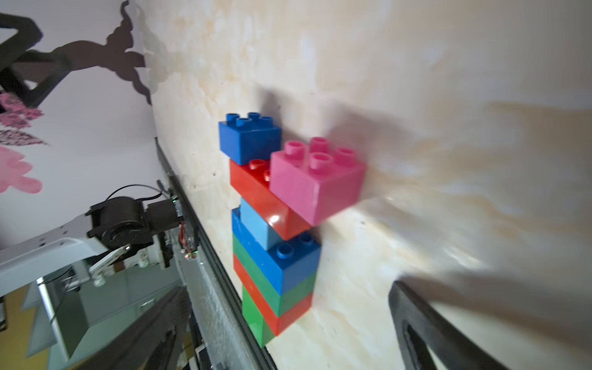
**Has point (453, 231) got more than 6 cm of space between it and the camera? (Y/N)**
Y

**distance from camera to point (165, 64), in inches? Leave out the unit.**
14.2

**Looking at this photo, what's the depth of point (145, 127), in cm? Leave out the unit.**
63.3

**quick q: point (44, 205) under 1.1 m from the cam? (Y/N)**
Y

